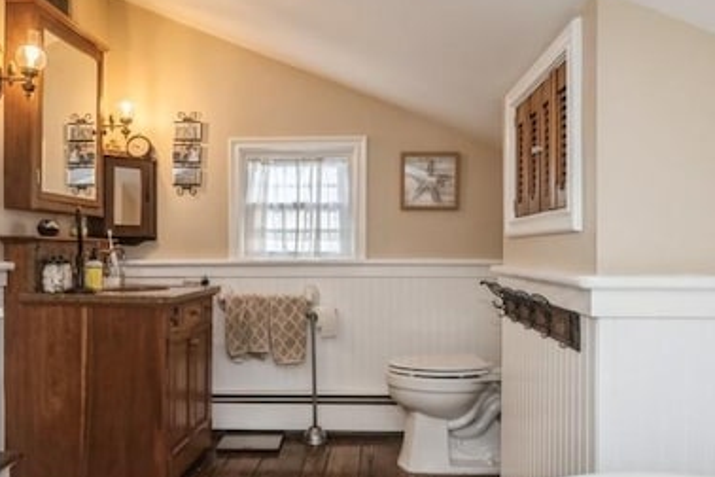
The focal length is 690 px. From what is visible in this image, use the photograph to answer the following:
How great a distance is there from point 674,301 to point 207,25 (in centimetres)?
289

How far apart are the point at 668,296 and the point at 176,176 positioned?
2.85m

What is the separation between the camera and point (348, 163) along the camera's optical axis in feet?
12.8

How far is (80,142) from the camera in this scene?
320 cm

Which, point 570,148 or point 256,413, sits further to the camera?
point 256,413

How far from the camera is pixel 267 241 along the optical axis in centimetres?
388

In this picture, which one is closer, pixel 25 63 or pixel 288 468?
pixel 25 63

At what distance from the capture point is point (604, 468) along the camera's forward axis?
160 centimetres

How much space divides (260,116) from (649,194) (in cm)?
261

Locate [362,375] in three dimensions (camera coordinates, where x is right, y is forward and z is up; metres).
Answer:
(0.02, 3.81, -0.76)

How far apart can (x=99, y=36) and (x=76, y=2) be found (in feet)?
0.93

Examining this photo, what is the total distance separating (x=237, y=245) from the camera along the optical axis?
384 cm

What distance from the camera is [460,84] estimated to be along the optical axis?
2.88 metres

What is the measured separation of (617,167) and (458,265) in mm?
2237

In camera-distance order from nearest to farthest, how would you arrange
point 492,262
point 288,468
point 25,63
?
1. point 25,63
2. point 288,468
3. point 492,262

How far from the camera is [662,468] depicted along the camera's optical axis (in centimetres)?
161

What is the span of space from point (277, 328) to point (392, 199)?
958 mm

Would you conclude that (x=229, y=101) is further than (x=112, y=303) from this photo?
Yes

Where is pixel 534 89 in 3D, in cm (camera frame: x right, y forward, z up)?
(57, 230, 48)

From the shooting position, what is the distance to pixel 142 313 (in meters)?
2.71

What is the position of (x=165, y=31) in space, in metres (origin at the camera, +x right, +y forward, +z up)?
(-1.08, 3.85, 1.16)

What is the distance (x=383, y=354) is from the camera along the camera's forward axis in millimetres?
3816

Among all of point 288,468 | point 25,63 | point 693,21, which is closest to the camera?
point 693,21
